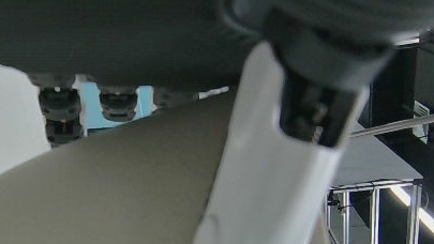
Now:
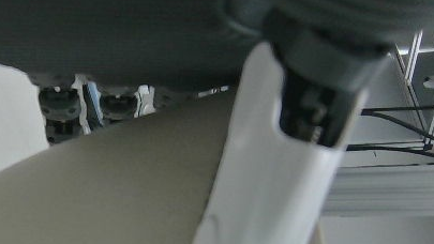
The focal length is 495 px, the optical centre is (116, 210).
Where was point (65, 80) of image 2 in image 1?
on the gripper
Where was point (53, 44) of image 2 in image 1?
on the gripper
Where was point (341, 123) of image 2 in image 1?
on the gripper
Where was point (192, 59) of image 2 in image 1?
on the gripper
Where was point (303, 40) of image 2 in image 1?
on the gripper
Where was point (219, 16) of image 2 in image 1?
on the gripper
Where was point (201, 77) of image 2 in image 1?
on the gripper
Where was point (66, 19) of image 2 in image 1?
on the gripper
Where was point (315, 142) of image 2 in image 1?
on the gripper
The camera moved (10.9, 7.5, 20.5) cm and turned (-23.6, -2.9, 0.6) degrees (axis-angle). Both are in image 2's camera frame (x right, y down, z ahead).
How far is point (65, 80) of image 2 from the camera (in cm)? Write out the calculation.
Match in image 1: it moves with the camera, so can't triangulate
Depth ≈ 14.9 cm
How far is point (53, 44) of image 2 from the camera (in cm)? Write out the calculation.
Match in image 1: it moves with the camera, so can't triangulate
Depth ≈ 8.6 cm
